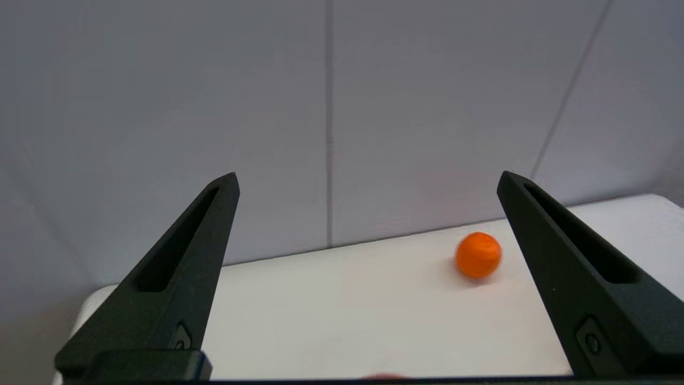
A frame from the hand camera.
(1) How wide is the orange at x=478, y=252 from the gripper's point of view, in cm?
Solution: 7.7 centimetres or so.
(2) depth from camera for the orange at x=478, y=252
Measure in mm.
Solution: Approximately 562 millimetres.
